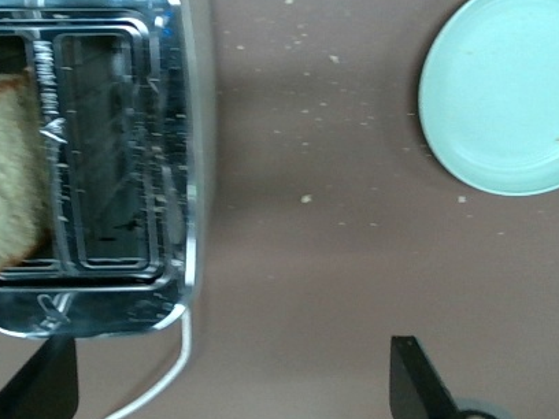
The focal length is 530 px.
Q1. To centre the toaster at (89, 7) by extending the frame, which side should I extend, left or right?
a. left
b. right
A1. a

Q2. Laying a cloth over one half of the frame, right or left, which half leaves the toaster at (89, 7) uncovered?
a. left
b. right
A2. b

